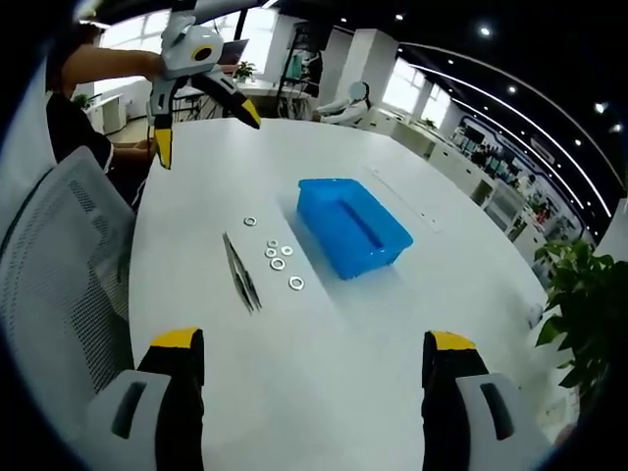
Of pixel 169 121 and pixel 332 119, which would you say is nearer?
pixel 169 121

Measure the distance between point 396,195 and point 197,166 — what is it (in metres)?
0.485

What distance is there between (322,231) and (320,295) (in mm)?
92

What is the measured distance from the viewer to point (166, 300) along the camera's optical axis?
0.582 ft

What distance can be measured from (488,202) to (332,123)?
2.067 meters

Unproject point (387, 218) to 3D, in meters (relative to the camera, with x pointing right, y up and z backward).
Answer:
(0.114, 0.035, -0.319)

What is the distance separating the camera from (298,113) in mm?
2281

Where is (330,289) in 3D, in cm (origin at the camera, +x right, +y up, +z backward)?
(1.7, -6.2, -25.2)

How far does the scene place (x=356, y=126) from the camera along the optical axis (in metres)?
2.265

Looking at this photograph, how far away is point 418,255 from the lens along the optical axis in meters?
0.352

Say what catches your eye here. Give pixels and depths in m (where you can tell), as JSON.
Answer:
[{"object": "blue container", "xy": [352, 226], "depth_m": 0.352}, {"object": "grey mesh chair", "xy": [59, 285]}]

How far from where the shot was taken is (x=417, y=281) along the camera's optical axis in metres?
0.304

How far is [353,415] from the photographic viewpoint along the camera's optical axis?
0.481 feet

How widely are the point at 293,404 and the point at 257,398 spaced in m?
0.034

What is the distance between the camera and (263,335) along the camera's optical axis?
0.624ft

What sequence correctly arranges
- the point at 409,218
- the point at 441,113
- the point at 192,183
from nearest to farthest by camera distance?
the point at 192,183 → the point at 409,218 → the point at 441,113

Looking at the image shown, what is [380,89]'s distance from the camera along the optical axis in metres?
3.559

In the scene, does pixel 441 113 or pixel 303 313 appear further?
pixel 441 113
